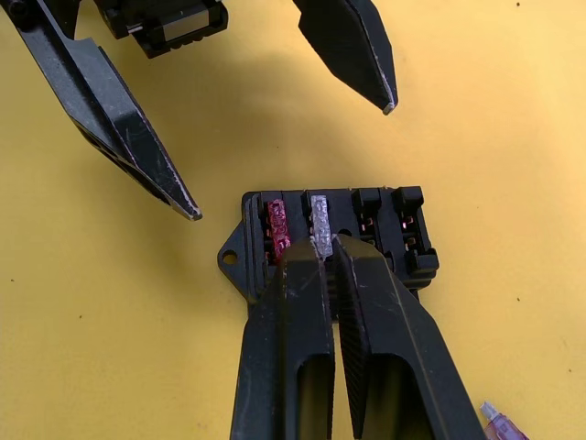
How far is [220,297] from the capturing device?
129 mm

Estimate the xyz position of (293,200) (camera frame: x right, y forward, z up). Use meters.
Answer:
(-0.001, 0.132, 0.006)

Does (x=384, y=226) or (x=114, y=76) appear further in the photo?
(x=384, y=226)

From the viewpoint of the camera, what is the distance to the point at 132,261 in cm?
12.6

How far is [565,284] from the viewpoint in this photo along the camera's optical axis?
15.4cm

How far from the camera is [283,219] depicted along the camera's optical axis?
0.416ft

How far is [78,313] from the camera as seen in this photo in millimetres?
118

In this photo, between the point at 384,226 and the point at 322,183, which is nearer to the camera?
the point at 384,226

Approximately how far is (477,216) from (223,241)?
111 millimetres

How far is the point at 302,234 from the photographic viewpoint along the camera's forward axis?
128 millimetres

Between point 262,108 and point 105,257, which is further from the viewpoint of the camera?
point 262,108

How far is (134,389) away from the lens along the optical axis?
0.114 meters

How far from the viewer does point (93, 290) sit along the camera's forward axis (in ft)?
0.398

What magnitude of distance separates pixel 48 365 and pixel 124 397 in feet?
0.085

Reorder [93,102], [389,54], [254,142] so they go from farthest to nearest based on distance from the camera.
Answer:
[254,142], [389,54], [93,102]

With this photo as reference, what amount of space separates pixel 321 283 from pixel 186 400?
7.5 cm

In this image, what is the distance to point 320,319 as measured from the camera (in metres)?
0.064

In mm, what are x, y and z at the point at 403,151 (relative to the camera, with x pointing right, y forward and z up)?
(49, 165, 30)

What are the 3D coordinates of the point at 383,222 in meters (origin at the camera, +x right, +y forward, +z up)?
(0.031, 0.128, -0.002)

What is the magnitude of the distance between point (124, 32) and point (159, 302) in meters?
0.095

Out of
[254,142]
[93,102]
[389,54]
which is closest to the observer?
[93,102]

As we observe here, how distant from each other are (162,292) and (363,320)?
0.085 metres
